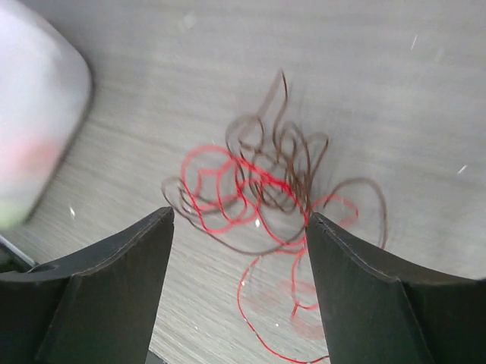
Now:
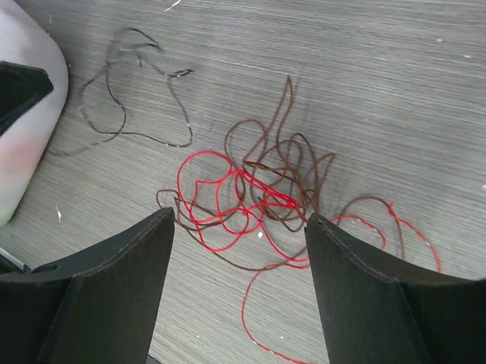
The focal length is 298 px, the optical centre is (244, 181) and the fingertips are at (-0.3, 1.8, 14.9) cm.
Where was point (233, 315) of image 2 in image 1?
[231, 304]
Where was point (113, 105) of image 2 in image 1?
[130, 110]
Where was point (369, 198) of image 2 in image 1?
[354, 182]
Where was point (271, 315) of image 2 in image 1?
[267, 303]
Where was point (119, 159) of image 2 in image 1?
[131, 158]
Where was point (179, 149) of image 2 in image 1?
[185, 145]
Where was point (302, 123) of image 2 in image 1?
[296, 117]
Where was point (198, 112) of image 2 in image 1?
[203, 111]
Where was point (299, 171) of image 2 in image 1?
[293, 160]
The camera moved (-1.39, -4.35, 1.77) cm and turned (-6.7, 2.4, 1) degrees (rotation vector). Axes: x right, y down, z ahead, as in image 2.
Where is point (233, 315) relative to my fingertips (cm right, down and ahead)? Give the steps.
In image 1: (231, 304)
Lens distortion: small
Corrected for the turn = (231, 304) rotated by (6.7, -2.4, -1) degrees = (221, 265)
Disparity in y = 265 − 315 = -50 px
Pixels from centre = 265 − 181 = 84 px
Depth = (focal length × move down − pixels from centre × move ahead) ÷ disparity = (298 × (-4.35) − 84 × 1.77) ÷ (-50) = (-1296.3 − 148.68) ÷ (-50) = -1444.98 ÷ (-50) = 28.9 cm
Right of the camera ≈ -1.0 cm
Down from the camera ≈ 13.2 cm
Offset = (right, down, depth) − fingertips = (-1.0, 13.2, 28.9) − (-0.3, 1.8, 14.9) = (-0.7, 11.4, 14.0) cm
Between the fingers? no
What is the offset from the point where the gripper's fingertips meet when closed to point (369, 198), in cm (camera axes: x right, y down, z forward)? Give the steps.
In image 1: (354, 182)
Lens distortion: small
Corrected for the turn = (354, 182) rotated by (6.7, -2.4, -1) degrees = (340, 145)
Disparity in y = 145 − 198 = -53 px
Pixels from centre = 145 − 181 = -36 px
Depth = (focal length × move down − pixels from centre × move ahead) ÷ disparity = (298 × (-4.35) − (-36) × 1.77) ÷ (-53) = (-1296.3 − (-63.72)) ÷ (-53) = -1232.58 ÷ (-53) = 23.3 cm
Right of the camera = (x − centre x) × depth ÷ focal length = (369 − 244) × 23.3 ÷ 298 = 9.8 cm
Down from the camera = (y − centre y) × depth ÷ focal length = (198 − 181) × 23.3 ÷ 298 = 1.3 cm
Offset = (right, down, depth) − fingertips = (9.8, 1.3, 23.3) − (-0.3, 1.8, 14.9) = (10.1, -0.5, 8.4) cm
Between the fingers? no
